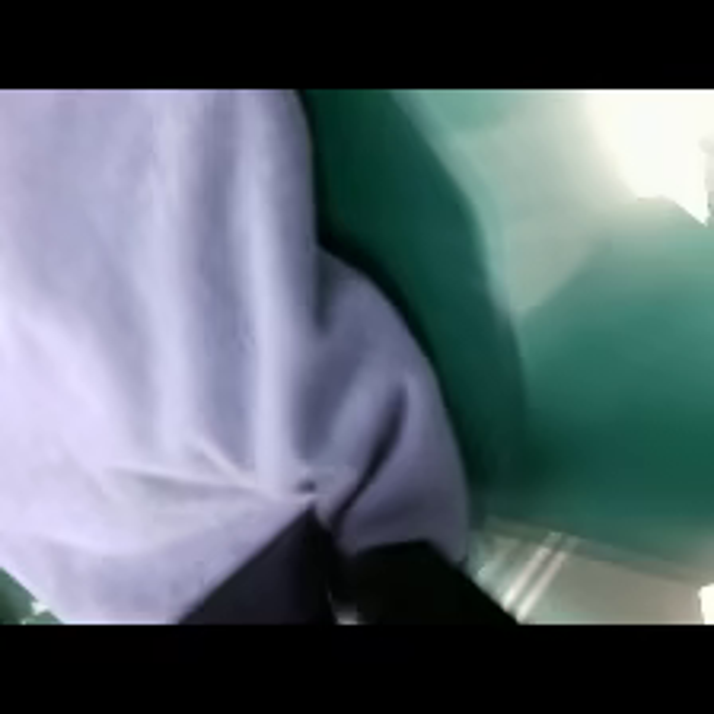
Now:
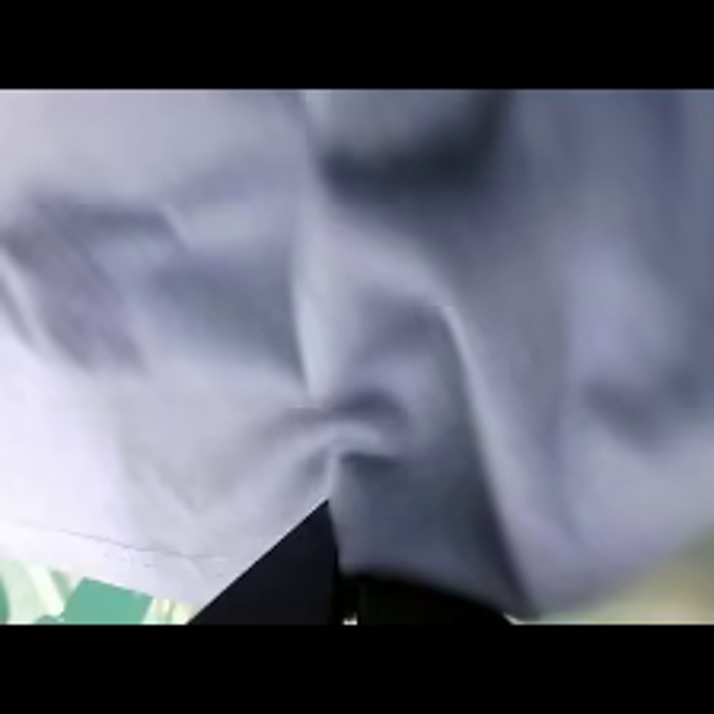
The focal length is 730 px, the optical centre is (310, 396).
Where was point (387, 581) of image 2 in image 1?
on the gripper
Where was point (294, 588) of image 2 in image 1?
on the gripper
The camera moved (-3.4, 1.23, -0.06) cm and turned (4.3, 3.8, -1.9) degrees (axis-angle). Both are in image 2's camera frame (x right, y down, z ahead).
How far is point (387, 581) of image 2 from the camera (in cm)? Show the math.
Same point in image 1: it moves with the camera, so can't triangulate
Depth ~ 14.3 cm
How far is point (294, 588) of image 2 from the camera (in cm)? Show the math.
Same point in image 1: it moves with the camera, so can't triangulate
Depth ~ 14.0 cm
